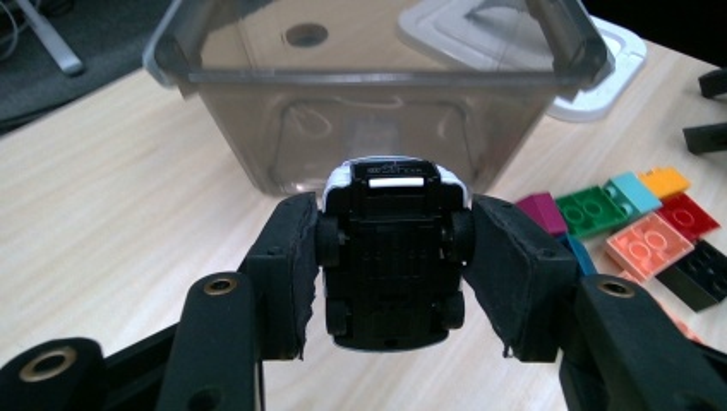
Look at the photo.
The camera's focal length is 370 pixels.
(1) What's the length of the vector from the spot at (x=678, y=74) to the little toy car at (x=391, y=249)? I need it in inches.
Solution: I get 17.9 inches.
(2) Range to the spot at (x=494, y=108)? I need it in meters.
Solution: Roughly 0.204 meters.
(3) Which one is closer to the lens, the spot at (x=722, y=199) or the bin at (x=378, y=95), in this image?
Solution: Pretty sure it's the bin at (x=378, y=95).
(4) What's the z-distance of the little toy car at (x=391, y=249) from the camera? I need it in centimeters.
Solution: Depth: 10.0 centimeters.
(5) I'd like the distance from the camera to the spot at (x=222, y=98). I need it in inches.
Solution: It's roughly 7.5 inches from the lens.
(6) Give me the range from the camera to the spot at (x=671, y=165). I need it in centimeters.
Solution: 31.6 centimeters, roughly.
